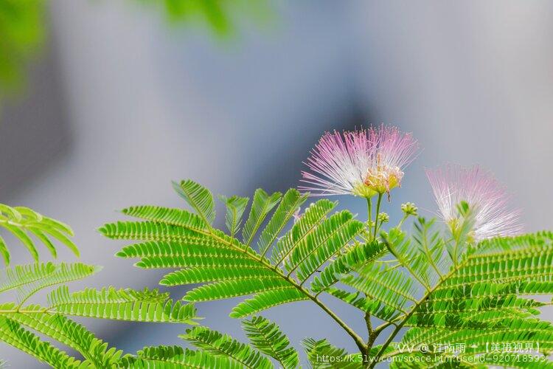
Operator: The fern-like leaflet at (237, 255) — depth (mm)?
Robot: 346 mm
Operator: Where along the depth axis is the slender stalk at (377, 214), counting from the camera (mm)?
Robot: 357 mm
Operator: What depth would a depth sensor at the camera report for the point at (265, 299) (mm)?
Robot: 353 mm
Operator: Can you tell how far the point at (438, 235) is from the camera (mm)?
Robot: 310 mm
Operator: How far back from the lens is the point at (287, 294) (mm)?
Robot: 352 mm
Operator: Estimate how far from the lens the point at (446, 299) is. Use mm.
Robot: 334 mm
